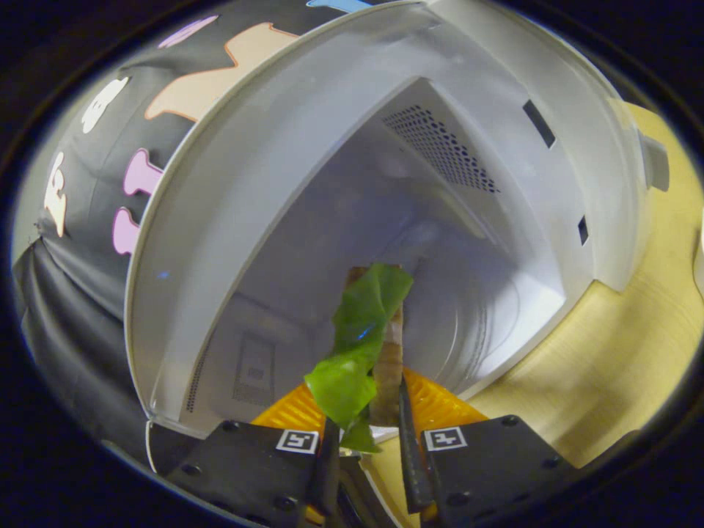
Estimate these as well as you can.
Report the depth value at the food located at (x=364, y=345). A rough figure will do. Tell me briefly.
I'd say 105 mm.

How far from the surface at (x=499, y=386) is the food located at (x=364, y=345)? A rough figure will do. Tell me briefly.
Approximately 154 mm.

Please determine how far apart the surface at (x=387, y=250) and the surface at (x=312, y=420) are. A rough figure will do. Tell me briefly.
~296 mm

